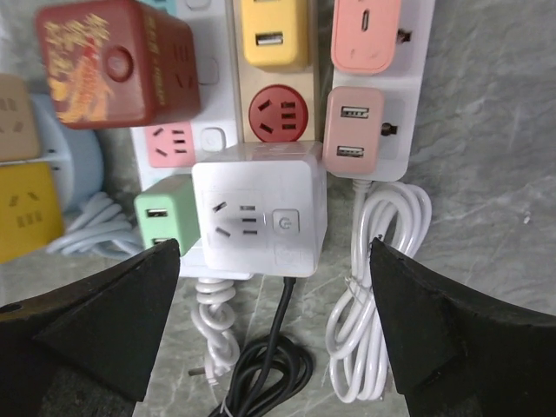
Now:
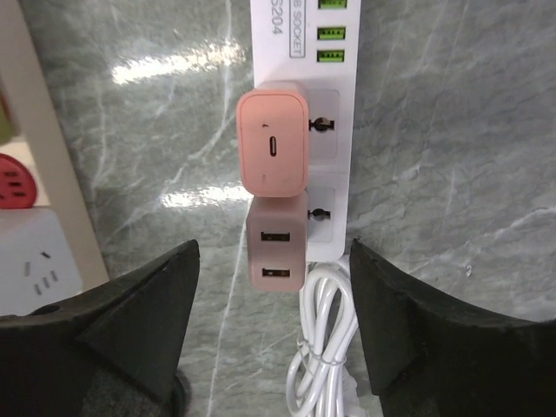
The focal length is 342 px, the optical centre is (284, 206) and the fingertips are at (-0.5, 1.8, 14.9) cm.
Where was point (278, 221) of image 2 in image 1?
[359, 97]
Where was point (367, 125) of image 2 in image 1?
[436, 55]
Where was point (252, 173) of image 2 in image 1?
[342, 47]
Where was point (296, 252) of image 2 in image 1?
[372, 131]
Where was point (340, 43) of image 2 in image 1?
out of view
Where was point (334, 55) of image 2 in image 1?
out of view
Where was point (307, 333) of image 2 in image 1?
[356, 268]
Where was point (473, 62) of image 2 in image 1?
out of view
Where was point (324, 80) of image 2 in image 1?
out of view
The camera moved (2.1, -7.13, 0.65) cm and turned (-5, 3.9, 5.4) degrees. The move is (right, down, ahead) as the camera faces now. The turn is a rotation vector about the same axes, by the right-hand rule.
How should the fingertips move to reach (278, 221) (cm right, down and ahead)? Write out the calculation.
Match in image 1: (359, 97)
Lens distortion: small
Without the rotation = (359, 97) rotated by (5, -3.9, -5.4) degrees = (325, 59)
Disparity in y = 59 - 221 = -162 px
Pixels from centre = 59 - 206 = -147 px
Depth = (focal length × move down - pixels from centre × move ahead) / disparity = (342 × (-7.13) - (-147) × 0.65) / (-162) = (-2438.46 - (-95.55)) / (-162) = -2342.91 / (-162) = 14.5 cm
Right of the camera = (x - centre x) × depth / focal length = (278 - 284) × 14.5 / 342 = -0.3 cm
Down from the camera = (y - centre y) × depth / focal length = (221 - 206) × 14.5 / 342 = 0.6 cm
From the fingertips = (right, down, depth) - fingertips = (-0.3, 0.6, 14.5) - (-0.5, 1.8, 14.9) = (0.2, -1.2, -0.4) cm
Between the fingers? maybe
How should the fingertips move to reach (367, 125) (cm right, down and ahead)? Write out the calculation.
Match in image 1: (436, 55)
Lens distortion: small
Without the rotation = (436, 55) rotated by (5, -3.9, -5.4) degrees = (399, 9)
Disparity in y = 9 - 125 = -116 px
Pixels from centre = 9 - 206 = -197 px
Depth = (focal length × move down - pixels from centre × move ahead) / disparity = (342 × (-7.13) - (-197) × 0.65) / (-116) = (-2438.46 - (-128.05)) / (-116) = -2310.41 / (-116) = 19.9 cm
Right of the camera = (x - centre x) × depth / focal length = (367 - 284) × 19.9 / 342 = 4.8 cm
Down from the camera = (y - centre y) × depth / focal length = (125 - 206) × 19.9 / 342 = -4.7 cm
From the fingertips = (right, down, depth) - fingertips = (4.8, -4.7, 19.9) - (-0.5, 1.8, 14.9) = (5.3, -6.5, 5.0) cm
Between the fingers? no
